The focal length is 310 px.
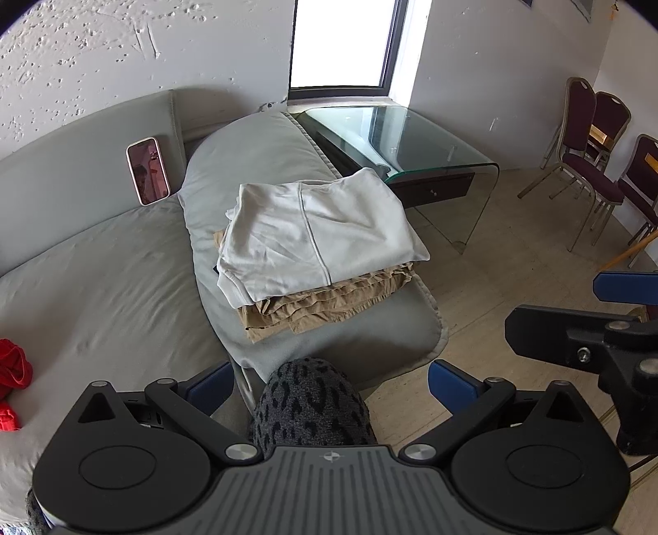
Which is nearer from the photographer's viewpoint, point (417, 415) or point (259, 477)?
point (259, 477)

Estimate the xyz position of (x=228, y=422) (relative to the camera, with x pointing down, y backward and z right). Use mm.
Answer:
(168, -345, -132)

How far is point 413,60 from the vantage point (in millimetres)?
899

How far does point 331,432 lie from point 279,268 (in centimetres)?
21.0

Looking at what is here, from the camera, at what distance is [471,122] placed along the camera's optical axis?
1.241 meters

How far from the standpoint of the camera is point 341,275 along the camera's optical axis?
0.386 m

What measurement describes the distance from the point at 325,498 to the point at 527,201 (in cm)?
200.0

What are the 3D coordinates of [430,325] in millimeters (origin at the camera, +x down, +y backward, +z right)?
(52, -422, 139)

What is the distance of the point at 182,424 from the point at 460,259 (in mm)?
1212

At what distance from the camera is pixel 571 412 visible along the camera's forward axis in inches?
2.61

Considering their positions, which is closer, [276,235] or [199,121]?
[276,235]

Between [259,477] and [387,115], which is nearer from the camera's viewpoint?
[259,477]

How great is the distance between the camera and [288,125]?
68.0 cm

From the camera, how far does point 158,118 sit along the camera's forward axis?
1.864 ft

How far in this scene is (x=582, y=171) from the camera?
111.9 cm

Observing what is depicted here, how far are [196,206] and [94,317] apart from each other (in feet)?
1.010

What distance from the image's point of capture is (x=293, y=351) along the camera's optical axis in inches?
15.11

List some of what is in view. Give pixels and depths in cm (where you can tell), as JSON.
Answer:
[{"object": "glass side table", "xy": [411, 139]}, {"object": "phone", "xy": [148, 170], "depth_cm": 59.8}, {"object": "grey sofa arm cushion", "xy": [263, 161], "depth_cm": 58.2}, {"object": "folded white garment", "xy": [316, 236], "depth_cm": 41.1}, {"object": "beige floor", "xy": [513, 255], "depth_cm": 120.5}, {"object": "dark leopard-patterned knee", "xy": [312, 405], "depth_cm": 29.7}]
